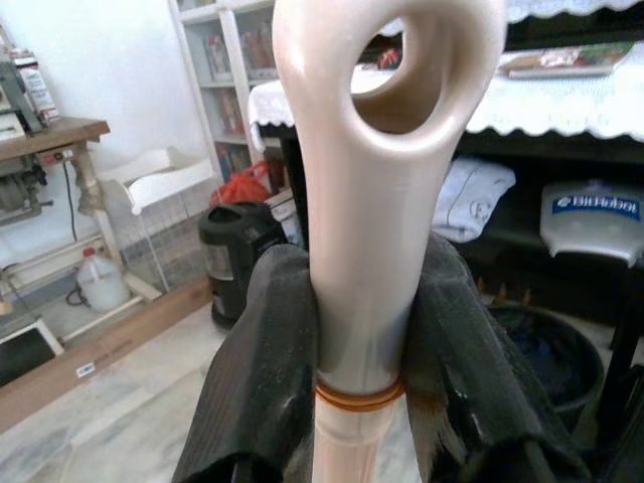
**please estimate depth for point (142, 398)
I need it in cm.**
Depth: 114.8cm.

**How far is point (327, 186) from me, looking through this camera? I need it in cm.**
The depth is 6.3cm.

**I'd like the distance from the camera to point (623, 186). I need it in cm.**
It's roughly 81.9cm from the lens.

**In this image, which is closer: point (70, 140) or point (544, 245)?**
Should be point (544, 245).

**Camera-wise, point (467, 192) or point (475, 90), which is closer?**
It's point (475, 90).

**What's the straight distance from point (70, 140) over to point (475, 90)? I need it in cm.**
Close to 139.4cm.

